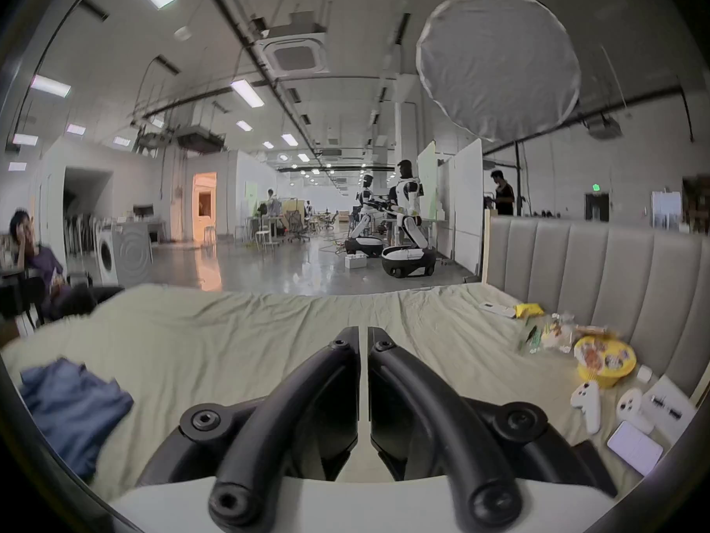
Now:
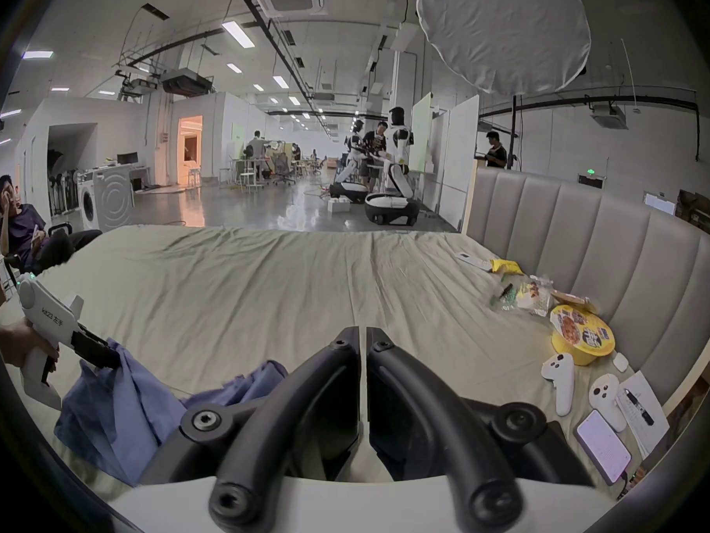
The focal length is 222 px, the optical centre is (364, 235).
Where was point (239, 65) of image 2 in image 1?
[249, 122]
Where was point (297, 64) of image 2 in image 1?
[303, 121]
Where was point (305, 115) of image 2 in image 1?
[315, 171]
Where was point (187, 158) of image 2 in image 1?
[202, 213]
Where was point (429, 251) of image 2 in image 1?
[454, 305]
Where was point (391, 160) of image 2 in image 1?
[403, 213]
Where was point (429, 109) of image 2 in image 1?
[433, 156]
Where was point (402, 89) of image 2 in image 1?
[406, 139]
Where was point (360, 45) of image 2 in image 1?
[362, 99]
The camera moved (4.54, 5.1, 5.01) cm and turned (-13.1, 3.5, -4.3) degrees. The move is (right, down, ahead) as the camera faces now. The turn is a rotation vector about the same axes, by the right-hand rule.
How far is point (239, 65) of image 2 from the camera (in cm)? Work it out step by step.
Same point in image 1: (249, 122)
Lens distortion: too large to triangulate
Depth by eye ≈ 492.1 cm
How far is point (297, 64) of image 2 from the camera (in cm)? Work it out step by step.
Same point in image 1: (303, 121)
Lens distortion: too large to triangulate
Depth by eye ≈ 575.6 cm
